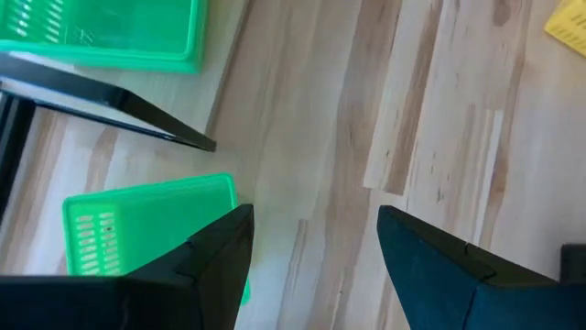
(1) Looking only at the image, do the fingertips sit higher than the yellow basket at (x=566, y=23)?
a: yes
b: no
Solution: b
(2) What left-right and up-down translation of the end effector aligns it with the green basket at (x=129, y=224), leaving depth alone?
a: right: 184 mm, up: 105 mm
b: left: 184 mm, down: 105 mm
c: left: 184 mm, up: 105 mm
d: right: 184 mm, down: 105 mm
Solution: b
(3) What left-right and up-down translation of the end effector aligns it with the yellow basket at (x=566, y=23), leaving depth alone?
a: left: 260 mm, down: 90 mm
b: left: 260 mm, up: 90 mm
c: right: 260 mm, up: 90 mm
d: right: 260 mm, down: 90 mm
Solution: c
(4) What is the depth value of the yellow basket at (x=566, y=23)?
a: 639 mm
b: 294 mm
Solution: b
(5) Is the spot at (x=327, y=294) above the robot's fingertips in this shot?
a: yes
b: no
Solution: b
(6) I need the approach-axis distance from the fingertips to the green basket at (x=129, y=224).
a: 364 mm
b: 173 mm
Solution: b
